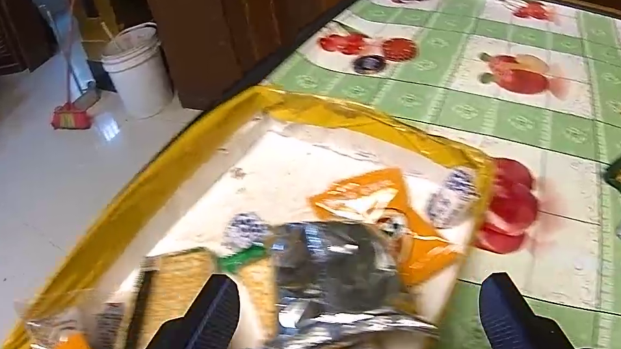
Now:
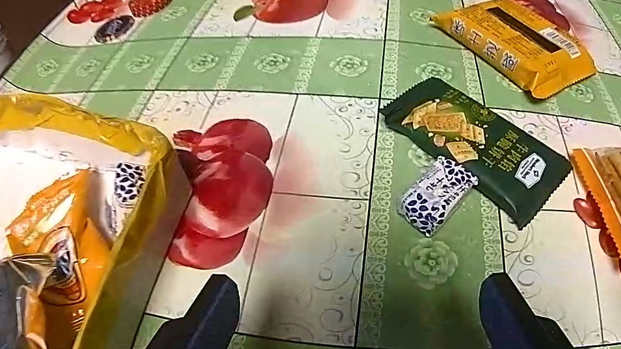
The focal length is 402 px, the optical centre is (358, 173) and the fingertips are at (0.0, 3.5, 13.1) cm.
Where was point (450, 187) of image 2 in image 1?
out of view
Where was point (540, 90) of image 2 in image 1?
out of view
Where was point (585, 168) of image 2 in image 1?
out of view
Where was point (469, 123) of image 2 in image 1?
out of view
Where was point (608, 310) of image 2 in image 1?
out of view
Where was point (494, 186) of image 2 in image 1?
out of view
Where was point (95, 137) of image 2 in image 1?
[411, 147]
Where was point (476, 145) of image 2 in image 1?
out of view
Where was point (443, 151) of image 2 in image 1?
out of view
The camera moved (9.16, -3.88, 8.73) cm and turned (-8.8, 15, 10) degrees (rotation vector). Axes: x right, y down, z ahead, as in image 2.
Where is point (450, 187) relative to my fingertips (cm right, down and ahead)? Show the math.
In image 1: out of view, so can't triangulate
Estimated depth: about 16.7 cm
Right of the camera = (x - centre x) * depth / focal length = (450 - 358) * 16.7 / 402 = 3.8 cm
Down from the camera = (y - centre y) * depth / focal length = (187 - 173) * 16.7 / 402 = 0.6 cm
Offset = (right, down, depth) - fingertips = (3.8, 0.6, 16.7) - (0.0, 3.5, 13.1) = (3.8, -2.9, 3.6) cm
Is that point where the fingertips would close? no
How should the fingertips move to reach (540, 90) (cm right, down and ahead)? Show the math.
In image 1: out of view, so can't triangulate
Estimated depth: about 21.5 cm
Right of the camera: about 10.7 cm
Down from the camera: about -4.9 cm
Offset = (right, down, depth) - fingertips = (10.7, -4.9, 21.5) - (0.0, 3.5, 13.1) = (10.7, -8.4, 8.4) cm
Is that point where the fingertips would close? no
